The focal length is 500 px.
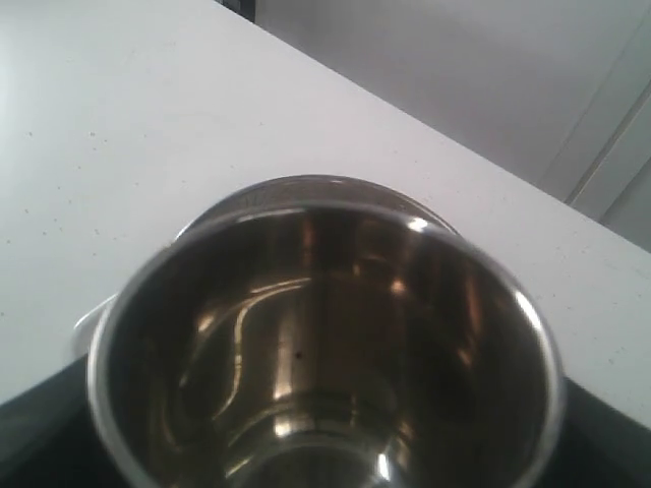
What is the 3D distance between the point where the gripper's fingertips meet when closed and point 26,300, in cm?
30.4

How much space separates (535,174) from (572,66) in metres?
0.210

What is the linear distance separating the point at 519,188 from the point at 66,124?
42.8cm

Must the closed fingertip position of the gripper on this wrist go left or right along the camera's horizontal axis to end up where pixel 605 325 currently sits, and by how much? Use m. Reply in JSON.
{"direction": "right", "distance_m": 0.203}

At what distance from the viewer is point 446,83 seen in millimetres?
946

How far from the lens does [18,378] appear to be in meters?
0.308

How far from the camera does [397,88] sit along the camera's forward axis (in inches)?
40.23

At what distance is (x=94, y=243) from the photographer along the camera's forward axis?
1.258 ft

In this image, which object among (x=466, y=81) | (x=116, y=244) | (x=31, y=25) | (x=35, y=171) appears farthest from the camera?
(x=466, y=81)

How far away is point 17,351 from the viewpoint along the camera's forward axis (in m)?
0.319

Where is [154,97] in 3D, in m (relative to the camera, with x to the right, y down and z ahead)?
(-0.176, -0.129, 0.521)

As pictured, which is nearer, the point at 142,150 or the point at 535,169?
the point at 142,150

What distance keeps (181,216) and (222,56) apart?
25.9cm

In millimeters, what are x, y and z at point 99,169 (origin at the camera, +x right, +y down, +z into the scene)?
(-196, -46, 440)

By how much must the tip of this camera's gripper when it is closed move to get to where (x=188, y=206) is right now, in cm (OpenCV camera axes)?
(-11.4, -4.6, 29.7)

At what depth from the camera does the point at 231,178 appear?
446 mm

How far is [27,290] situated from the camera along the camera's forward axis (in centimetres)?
35.1

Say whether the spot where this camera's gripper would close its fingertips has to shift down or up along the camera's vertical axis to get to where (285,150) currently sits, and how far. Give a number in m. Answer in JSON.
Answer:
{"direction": "up", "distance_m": 0.101}

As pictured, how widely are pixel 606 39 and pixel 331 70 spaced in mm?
449

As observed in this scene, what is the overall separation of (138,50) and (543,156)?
2.278ft

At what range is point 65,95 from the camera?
20.08 inches

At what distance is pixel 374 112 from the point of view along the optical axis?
1.750 feet

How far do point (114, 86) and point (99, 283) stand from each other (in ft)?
0.839

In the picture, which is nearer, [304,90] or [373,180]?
[373,180]

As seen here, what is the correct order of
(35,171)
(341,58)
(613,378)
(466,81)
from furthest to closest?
(341,58)
(466,81)
(35,171)
(613,378)

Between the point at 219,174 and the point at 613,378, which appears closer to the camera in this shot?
the point at 613,378

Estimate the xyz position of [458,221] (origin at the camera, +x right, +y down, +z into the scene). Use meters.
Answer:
(0.115, -0.001, 0.430)
